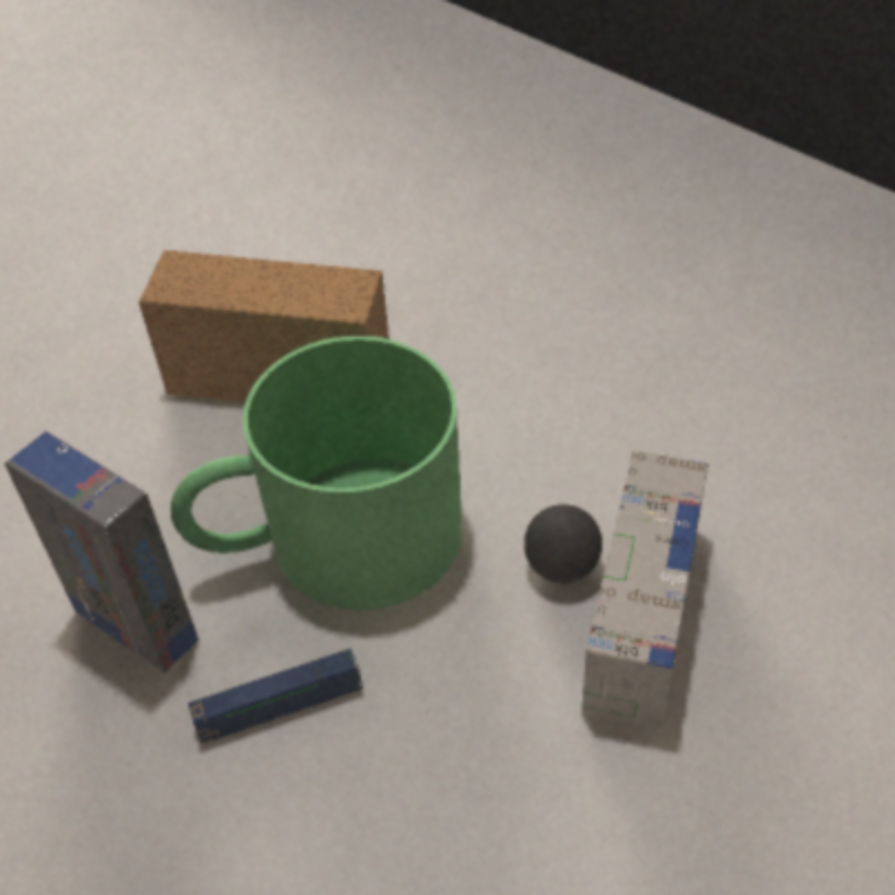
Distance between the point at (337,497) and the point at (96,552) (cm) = 10.4
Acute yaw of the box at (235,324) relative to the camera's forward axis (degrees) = 77
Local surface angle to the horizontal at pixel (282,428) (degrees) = 90
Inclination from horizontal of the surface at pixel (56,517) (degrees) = 90
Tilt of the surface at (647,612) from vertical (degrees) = 90
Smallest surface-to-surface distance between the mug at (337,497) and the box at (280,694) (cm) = 3.4
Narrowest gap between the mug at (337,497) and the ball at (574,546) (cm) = 3.4
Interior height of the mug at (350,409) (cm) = 8.9
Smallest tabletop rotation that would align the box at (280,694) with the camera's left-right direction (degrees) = 20
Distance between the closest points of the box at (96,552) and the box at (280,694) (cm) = 3.3
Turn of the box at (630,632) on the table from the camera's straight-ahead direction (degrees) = 18
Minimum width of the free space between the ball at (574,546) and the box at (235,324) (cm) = 12.6
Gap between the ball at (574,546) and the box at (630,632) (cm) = 0.6
